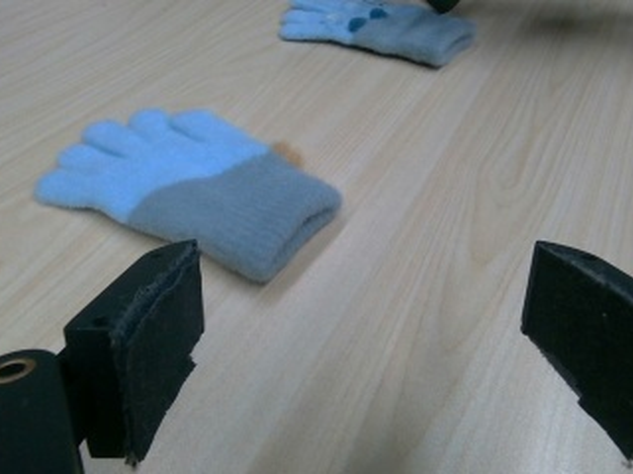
Checking: how far is point (418, 85) from my camera right now? Round it.
Answer:
~26 cm.
Is point (46, 186) more remote from the camera than point (345, 79)? Answer yes or no.
Answer:
No.
I'd like to know the distance between point (422, 155) and point (20, 372). Round it.
Answer:
~19 cm.
How far from the camera would you say point (200, 62) is? Round it.
Answer:
~28 cm.
